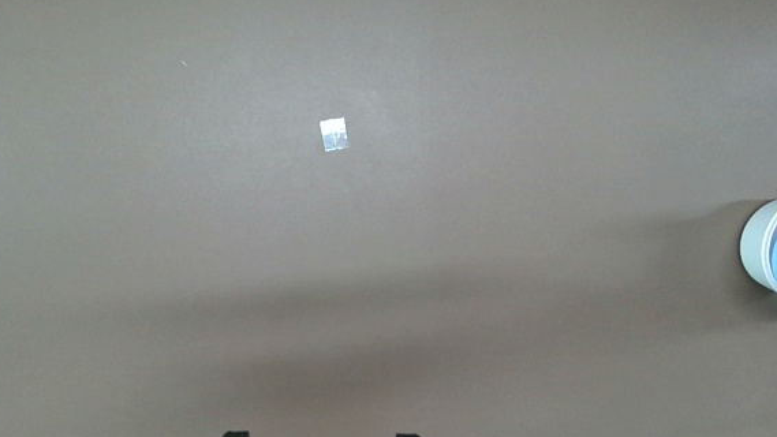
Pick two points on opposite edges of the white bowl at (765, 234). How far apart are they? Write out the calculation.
Physical span ≈ 8.5 cm
Edges: (764, 205), (764, 286)
Apparent span = 286 - 205 = 81 px
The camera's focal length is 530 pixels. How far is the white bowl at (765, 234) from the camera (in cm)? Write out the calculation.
Distance from the camera = focal length × physical span / apparent span = 530 × 8.5 / 81 = 55.6 cm
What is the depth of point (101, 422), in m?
0.558
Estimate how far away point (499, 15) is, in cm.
52.6
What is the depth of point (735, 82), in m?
0.548
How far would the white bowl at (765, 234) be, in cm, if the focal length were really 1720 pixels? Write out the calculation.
Distance from the camera = focal length × physical span / apparent span = 1720 × 8.5 / 81 = 180.5 cm
